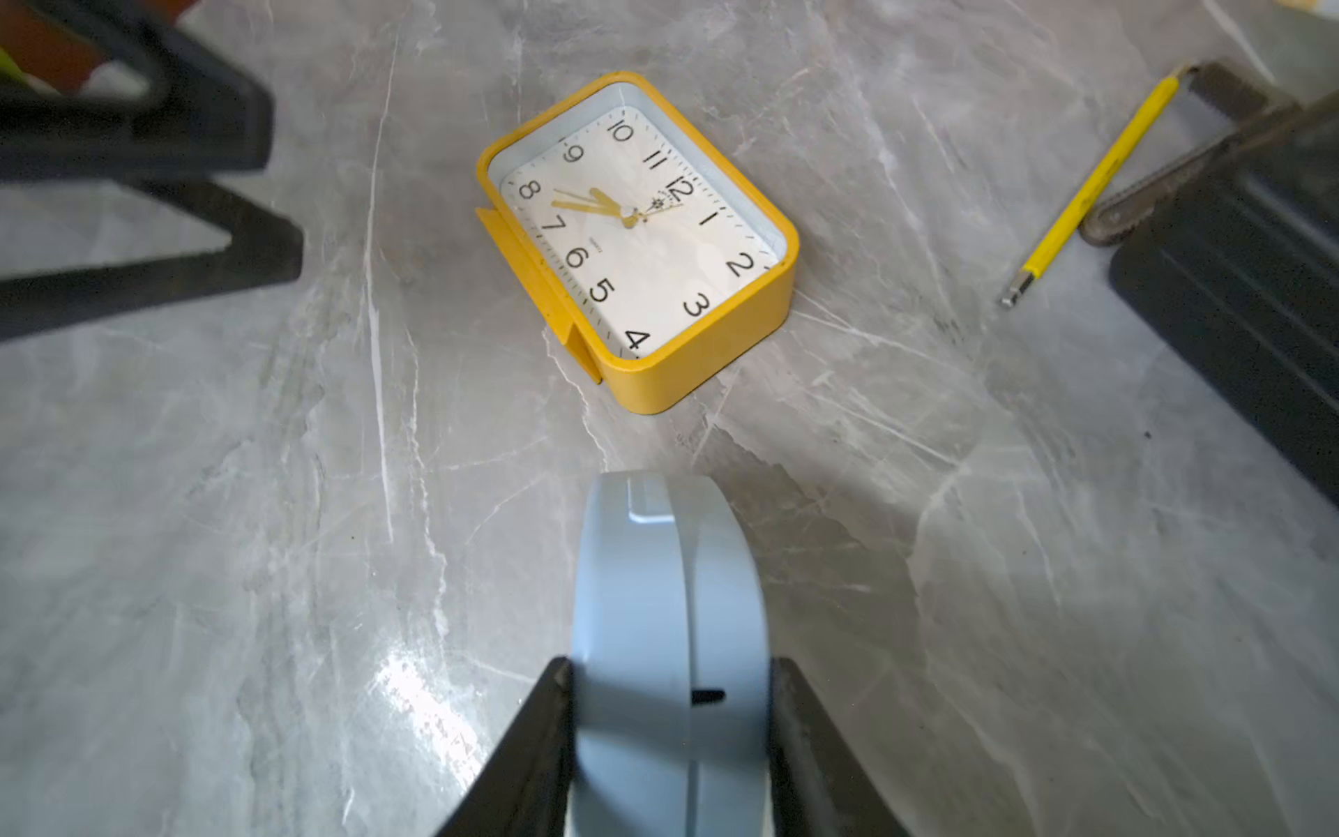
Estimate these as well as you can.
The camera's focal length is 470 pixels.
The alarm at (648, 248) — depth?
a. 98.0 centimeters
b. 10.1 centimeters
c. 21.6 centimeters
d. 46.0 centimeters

c

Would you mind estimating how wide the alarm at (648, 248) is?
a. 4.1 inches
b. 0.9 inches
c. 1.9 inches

a

